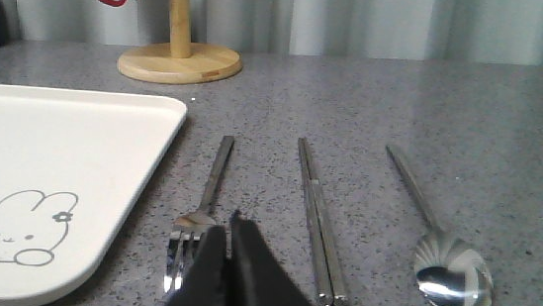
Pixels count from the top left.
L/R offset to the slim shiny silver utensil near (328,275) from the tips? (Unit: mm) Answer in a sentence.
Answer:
The arm's lateral step to align the jaws with the slim shiny silver utensil near (328,275) is 49 mm right.
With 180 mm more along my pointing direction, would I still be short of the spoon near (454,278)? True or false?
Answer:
false
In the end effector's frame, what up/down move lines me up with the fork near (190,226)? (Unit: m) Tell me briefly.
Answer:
It's 0.071 m down in the gripper's frame.
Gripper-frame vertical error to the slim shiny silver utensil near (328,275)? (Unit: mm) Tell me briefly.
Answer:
Move 86 mm down.
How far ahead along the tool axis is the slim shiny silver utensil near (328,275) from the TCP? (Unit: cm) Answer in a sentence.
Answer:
For the fingertips to be even with the slim shiny silver utensil near (328,275), the arm must advance 10.7 cm.
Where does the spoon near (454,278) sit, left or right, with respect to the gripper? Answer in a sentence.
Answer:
To bring the tool in line with the spoon near (454,278), nudge it right.
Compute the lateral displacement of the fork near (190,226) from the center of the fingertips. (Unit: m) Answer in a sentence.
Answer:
Relative to the jaws, the side-to-side position of the fork near (190,226) is 0.022 m left.
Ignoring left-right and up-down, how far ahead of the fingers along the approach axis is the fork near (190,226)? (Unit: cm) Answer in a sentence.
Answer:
The fingertips would draw level with the fork near (190,226) after a forward move of 12.8 cm.
